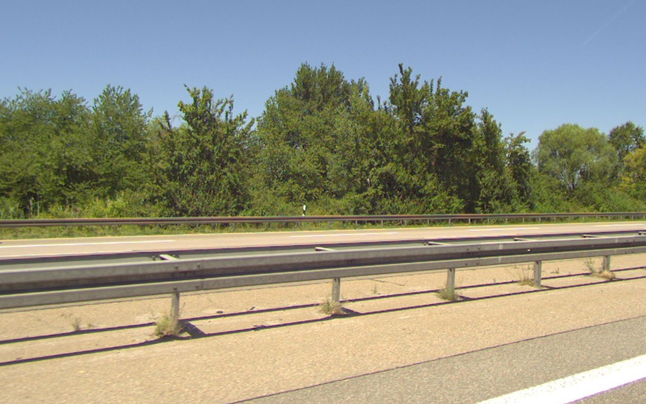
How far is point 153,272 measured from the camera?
15.7 ft

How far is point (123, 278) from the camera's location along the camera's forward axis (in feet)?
14.9

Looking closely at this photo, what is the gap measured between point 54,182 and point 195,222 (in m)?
29.0

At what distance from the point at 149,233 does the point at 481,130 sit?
97.8ft

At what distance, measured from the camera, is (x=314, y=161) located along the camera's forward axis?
193ft

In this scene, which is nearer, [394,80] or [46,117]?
[394,80]

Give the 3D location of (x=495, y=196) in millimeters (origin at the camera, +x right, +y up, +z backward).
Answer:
(13221, 416, -41338)

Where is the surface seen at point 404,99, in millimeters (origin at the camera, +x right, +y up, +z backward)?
(5567, 6804, -36235)

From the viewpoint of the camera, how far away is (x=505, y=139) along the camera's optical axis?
44.2 meters

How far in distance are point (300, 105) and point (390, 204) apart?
102ft

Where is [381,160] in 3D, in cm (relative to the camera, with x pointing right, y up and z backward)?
(403, 280, -3675)

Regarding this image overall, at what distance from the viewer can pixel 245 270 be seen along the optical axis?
5304 mm

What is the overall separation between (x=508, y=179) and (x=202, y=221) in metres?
26.7

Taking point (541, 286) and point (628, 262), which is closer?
point (541, 286)

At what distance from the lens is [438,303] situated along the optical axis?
22.2 ft

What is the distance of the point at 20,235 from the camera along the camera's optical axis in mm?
19233

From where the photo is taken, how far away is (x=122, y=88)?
51.5m

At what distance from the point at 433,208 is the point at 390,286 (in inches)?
1198

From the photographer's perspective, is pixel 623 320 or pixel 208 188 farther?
pixel 208 188

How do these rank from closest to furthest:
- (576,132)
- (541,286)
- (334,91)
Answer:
(541,286) < (334,91) < (576,132)

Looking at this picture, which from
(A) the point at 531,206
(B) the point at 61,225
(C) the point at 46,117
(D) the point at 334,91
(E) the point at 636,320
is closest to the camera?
(E) the point at 636,320

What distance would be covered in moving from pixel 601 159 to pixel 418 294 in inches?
3246

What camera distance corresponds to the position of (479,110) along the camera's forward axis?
44.7 metres
